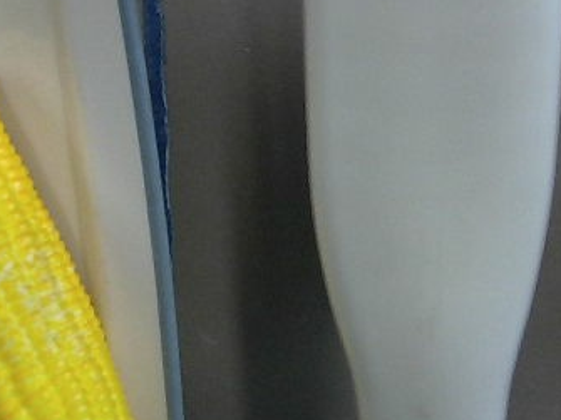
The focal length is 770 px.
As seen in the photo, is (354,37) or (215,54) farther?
(215,54)

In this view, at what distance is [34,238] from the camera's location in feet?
0.83

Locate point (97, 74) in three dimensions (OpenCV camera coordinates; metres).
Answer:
(-0.058, -0.043, 0.250)

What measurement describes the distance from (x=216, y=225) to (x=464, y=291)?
0.24m

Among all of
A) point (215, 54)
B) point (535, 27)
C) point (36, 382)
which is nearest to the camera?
point (535, 27)

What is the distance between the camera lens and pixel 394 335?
0.12 m

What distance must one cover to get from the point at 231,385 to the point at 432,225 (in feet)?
0.90

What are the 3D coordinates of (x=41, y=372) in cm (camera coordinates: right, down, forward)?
(-7.2, 4.8, 24.8)

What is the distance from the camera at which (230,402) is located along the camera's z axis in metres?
0.38

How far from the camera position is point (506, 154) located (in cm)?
11.4

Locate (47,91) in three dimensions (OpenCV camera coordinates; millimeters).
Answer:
(-77, -40, 263)

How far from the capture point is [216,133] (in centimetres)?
34.4

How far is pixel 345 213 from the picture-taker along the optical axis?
4.78 inches

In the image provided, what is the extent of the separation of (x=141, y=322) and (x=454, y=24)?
0.593 ft

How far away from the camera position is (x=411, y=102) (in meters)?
0.11

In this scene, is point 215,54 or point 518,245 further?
point 215,54

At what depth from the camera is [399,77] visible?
112 mm

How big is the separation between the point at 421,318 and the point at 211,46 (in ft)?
0.77

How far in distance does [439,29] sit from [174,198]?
0.843 feet

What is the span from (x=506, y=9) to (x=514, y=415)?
0.28 m

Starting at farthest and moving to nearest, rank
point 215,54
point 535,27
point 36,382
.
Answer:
point 215,54
point 36,382
point 535,27

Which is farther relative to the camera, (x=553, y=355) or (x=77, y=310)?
(x=553, y=355)

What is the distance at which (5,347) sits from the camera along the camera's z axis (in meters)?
0.25
